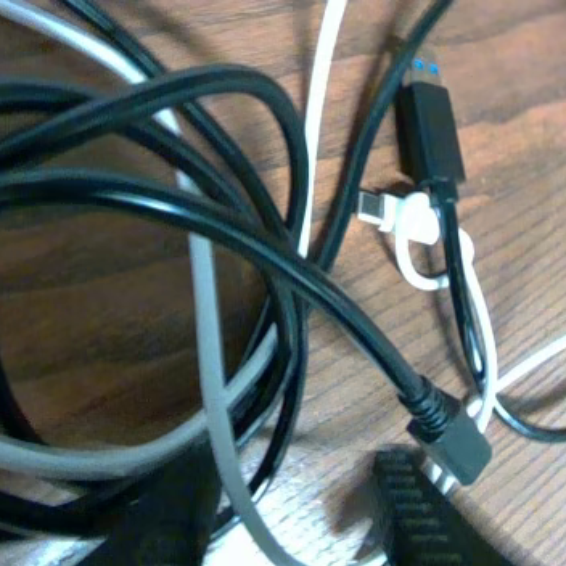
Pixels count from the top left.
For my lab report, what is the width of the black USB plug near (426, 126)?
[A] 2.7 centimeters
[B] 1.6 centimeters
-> [B]
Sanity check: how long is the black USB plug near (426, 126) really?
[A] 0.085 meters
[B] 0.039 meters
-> [B]
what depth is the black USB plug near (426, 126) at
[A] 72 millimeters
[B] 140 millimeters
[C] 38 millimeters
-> [B]
